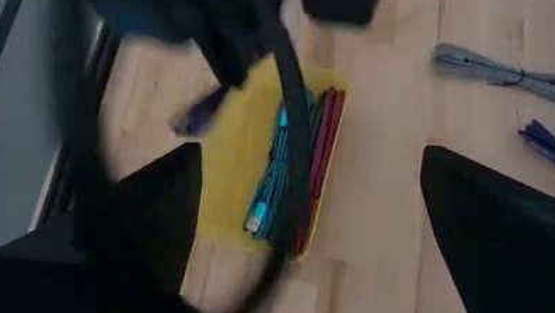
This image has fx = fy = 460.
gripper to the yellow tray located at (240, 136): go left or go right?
left

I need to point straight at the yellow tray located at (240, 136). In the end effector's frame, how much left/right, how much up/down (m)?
0.056 meters to the left, then 0.169 meters down

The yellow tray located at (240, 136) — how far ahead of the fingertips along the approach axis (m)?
0.369 meters

